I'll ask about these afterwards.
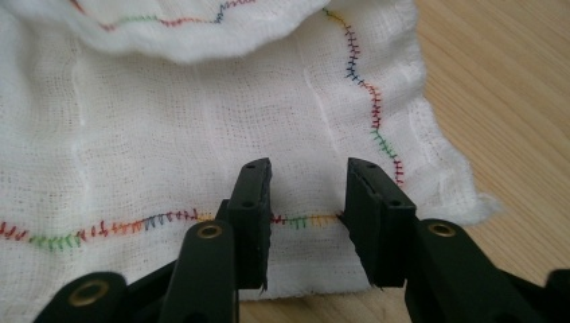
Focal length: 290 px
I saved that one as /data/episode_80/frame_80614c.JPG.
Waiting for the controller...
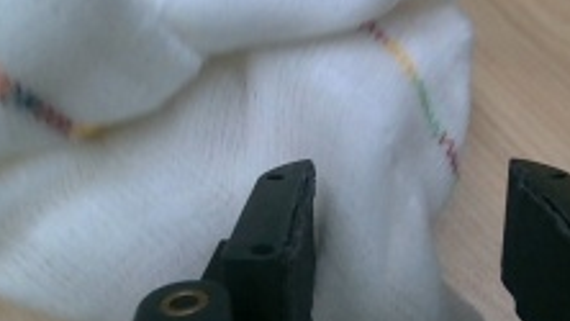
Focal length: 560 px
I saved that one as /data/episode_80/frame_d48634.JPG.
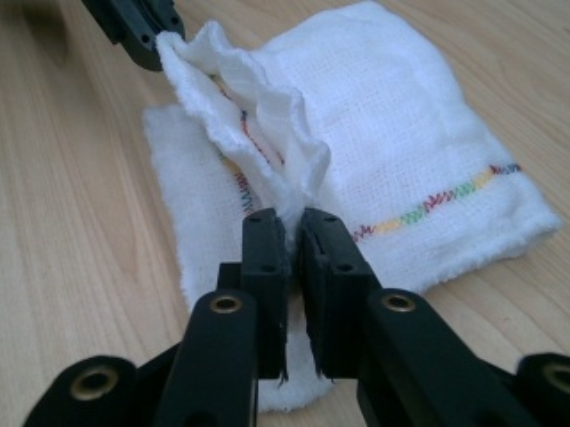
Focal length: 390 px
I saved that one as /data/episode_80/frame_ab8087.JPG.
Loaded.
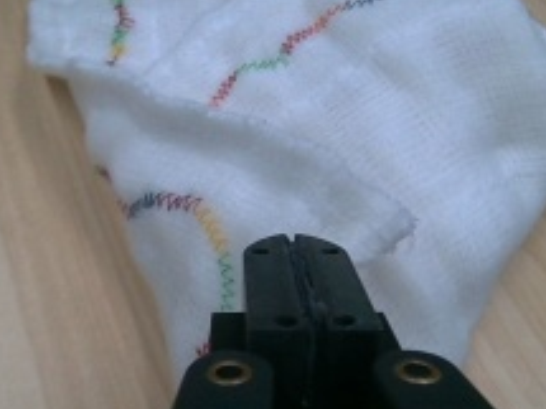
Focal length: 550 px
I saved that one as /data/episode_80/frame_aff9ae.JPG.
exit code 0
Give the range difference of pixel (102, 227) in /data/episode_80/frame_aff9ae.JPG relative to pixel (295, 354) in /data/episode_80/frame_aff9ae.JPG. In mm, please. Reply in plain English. Close to 78 millimetres.
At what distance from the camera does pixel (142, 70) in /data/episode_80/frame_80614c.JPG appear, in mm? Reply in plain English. Depth: 107 millimetres.
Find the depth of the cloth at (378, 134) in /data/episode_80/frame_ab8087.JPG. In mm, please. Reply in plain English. I'd estimate 156 millimetres.
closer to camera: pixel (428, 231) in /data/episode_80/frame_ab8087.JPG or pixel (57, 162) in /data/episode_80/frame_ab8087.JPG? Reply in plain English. Looks like pixel (428, 231) in /data/episode_80/frame_ab8087.JPG.
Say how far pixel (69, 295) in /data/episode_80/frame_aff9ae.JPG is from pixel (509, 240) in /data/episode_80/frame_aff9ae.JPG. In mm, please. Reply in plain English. 123 millimetres
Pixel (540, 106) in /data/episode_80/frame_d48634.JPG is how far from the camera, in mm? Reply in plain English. I'd say 159 millimetres.
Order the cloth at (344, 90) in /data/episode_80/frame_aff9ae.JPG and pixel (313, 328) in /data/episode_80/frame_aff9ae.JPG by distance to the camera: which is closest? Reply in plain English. That would be pixel (313, 328) in /data/episode_80/frame_aff9ae.JPG.
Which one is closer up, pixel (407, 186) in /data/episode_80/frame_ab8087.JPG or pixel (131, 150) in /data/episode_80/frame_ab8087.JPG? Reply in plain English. Looks like pixel (407, 186) in /data/episode_80/frame_ab8087.JPG.
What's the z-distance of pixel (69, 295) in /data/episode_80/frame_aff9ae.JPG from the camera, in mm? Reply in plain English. Close to 144 millimetres.
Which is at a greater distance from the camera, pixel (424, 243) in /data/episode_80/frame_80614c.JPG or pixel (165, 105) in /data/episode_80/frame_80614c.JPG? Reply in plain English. Pixel (165, 105) in /data/episode_80/frame_80614c.JPG is the more distant one.
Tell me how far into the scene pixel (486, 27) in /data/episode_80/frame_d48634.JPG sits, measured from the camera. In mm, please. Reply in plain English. About 172 millimetres.
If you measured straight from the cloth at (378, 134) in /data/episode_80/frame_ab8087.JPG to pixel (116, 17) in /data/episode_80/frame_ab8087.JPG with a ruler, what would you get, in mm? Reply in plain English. About 114 millimetres.
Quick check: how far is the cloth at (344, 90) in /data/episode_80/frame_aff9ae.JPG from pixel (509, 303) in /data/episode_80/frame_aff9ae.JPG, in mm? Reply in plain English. roughly 81 millimetres
